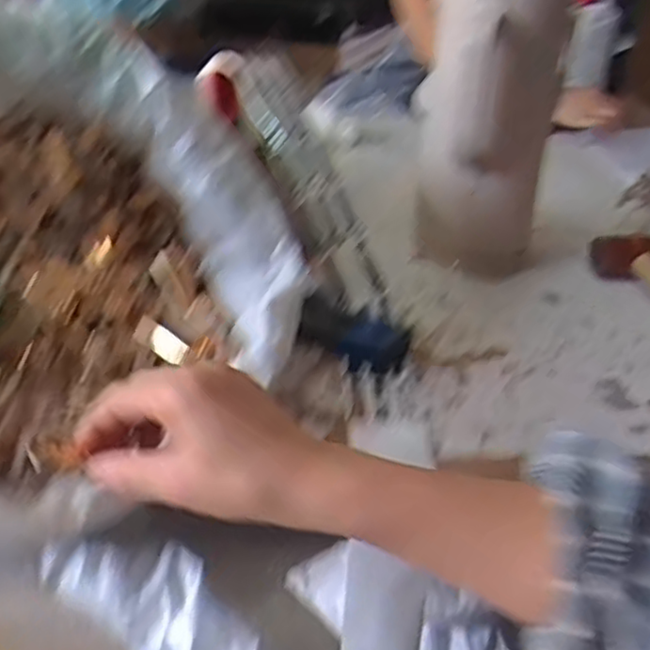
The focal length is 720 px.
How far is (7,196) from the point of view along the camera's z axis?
1.904 feet

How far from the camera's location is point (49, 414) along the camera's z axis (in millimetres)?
442

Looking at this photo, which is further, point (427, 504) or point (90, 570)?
point (90, 570)

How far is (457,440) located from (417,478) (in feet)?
0.668

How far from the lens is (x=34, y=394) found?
0.447 meters

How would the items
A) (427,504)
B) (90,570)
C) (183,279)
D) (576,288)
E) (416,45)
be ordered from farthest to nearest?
1. (416,45)
2. (576,288)
3. (183,279)
4. (90,570)
5. (427,504)

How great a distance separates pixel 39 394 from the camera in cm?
44.8

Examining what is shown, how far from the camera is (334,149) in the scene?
115.0 centimetres

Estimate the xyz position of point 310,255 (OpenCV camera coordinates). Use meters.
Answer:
(-0.014, -0.071, 0.730)

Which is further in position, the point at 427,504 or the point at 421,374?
the point at 421,374

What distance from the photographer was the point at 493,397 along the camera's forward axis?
1.891ft

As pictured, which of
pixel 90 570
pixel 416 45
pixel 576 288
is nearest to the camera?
pixel 90 570

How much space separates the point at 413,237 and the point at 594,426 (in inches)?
12.95

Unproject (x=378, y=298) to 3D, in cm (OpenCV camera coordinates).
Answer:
(5.1, -2.5, 67.2)

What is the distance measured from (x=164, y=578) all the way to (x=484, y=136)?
49.0cm

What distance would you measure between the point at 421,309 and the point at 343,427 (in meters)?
0.216

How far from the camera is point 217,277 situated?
54.5 cm

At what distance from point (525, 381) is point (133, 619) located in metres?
0.348

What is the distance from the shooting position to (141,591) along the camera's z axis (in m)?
0.507

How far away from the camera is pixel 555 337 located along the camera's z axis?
69.4cm

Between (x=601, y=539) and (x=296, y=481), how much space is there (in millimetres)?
128

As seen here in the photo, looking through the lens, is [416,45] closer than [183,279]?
No

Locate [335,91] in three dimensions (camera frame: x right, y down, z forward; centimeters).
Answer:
(2.4, -53.0, 161.2)
